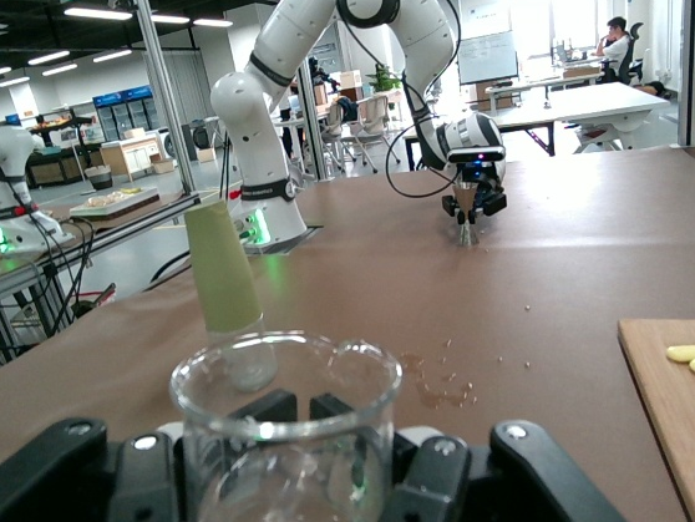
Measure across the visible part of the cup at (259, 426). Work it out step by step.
Physical size: about 4.8 cm
Edge pixels: (183, 426), (392, 426)
Size in pixels = 392 - 183 = 209 px
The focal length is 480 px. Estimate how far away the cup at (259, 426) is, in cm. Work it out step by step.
Distance from the camera = focal length * physical size / size in pixels = 480 * 4.8 / 209 = 11.0 cm
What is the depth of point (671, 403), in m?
0.428
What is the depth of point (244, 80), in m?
1.001
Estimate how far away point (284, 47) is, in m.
1.026
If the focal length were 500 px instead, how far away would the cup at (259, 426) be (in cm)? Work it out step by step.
Distance from the camera = focal length * physical size / size in pixels = 500 * 4.8 / 209 = 11.5 cm
